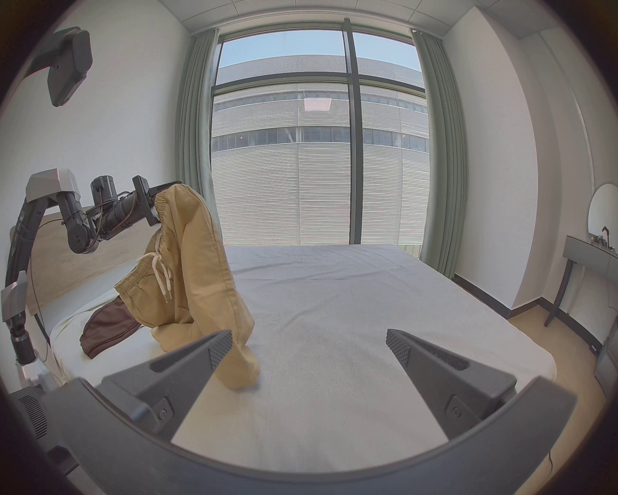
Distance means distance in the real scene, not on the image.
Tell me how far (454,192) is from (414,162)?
491 millimetres

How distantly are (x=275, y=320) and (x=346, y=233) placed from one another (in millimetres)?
1264

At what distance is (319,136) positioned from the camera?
4.560 ft

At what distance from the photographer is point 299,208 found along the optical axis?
155.9cm

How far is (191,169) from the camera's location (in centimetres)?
123.0

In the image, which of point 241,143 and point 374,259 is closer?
point 374,259

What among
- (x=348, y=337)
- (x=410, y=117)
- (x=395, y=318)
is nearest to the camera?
(x=348, y=337)

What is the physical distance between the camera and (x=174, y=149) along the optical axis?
1177 mm

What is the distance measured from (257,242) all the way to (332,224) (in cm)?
77.2

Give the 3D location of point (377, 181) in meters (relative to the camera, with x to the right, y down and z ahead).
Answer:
(0.623, -0.603, 1.410)

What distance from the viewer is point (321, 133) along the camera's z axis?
1.38 m

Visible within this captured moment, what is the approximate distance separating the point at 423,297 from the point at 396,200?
1122 mm

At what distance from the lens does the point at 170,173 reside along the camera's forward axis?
46.65 inches

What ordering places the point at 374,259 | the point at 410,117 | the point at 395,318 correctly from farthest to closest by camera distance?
the point at 410,117 > the point at 374,259 > the point at 395,318

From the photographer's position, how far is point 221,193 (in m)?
1.48

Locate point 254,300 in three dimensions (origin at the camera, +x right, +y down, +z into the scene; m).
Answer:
(-0.222, 0.215, 0.636)

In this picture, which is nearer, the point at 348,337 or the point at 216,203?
the point at 348,337

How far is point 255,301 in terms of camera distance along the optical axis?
0.64m

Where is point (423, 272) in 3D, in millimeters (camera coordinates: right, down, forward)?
(659, 143, 843)

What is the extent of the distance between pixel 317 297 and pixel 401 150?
155.9cm

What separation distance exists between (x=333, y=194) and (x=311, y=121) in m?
0.74

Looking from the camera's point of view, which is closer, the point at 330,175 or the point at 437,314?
the point at 437,314

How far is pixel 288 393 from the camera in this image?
286 mm
